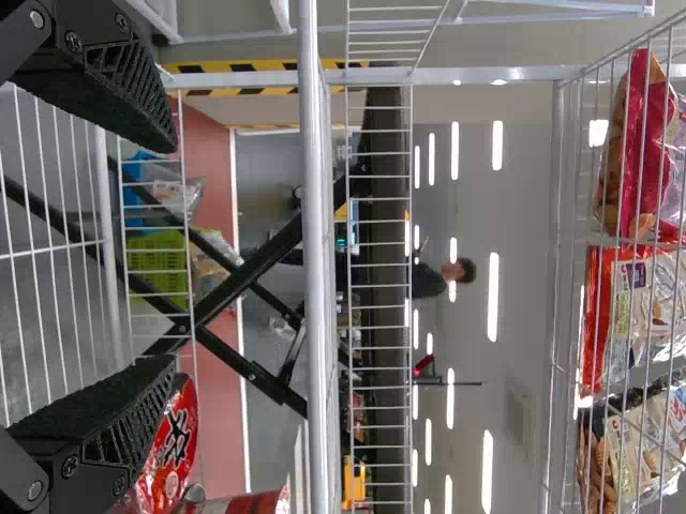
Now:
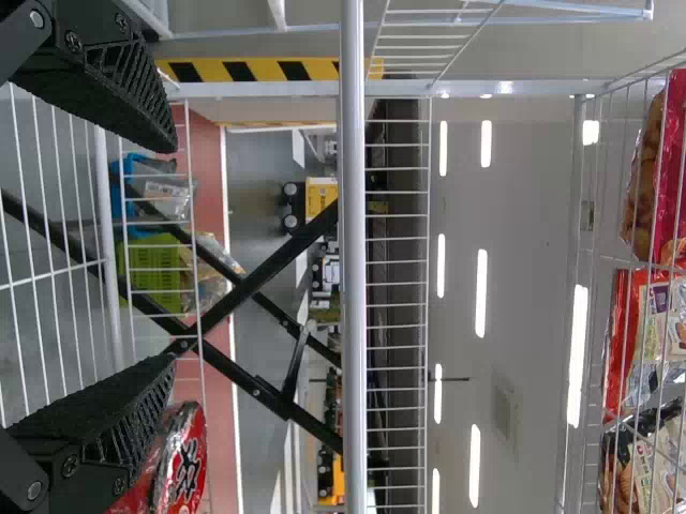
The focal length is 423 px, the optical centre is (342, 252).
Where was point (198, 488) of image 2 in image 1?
[188, 458]
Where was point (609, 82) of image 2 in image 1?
[584, 68]
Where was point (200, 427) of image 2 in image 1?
[191, 400]
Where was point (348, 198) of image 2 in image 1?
[304, 161]
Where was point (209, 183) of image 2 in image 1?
[218, 184]
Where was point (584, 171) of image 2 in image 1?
[565, 156]
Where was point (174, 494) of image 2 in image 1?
[162, 459]
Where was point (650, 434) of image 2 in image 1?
[628, 411]
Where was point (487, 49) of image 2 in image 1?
[489, 48]
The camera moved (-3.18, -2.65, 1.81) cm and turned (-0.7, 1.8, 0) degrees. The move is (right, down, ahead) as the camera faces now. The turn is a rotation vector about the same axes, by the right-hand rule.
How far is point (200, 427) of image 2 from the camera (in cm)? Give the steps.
Match in image 1: (191, 400)
Lens distortion: small
Without the rotation = (191, 400) rotated by (0.7, -1.8, 0) degrees = (177, 396)
Disparity in y = 396 - 427 = -31 px
Pixels from centre = 396 - 252 = 144 px
Depth = (focal length · move down - pixels from centre · move ahead) / disparity = (423 · (-2.65) - 144 · 1.81) / (-31) = (-1120.95 - 260.64) / (-31) = -1381.59 / (-31) = 44.6 cm
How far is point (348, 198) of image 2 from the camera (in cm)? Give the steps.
Match in image 1: (304, 161)
Lens distortion: small
Without the rotation = (304, 161) rotated by (0.7, -1.8, 0) degrees = (290, 155)
Disparity in x = 290 - 348 = -58 px
Pixels from centre = 290 - 342 = -52 px
Depth = (focal length · move right - pixels from centre · move ahead) / disparity = (423 · (-3.18) - (-52) · 1.81) / (-58) = (-1345.14 - (-94.12)) / (-58) = -1251.02 / (-58) = 21.6 cm
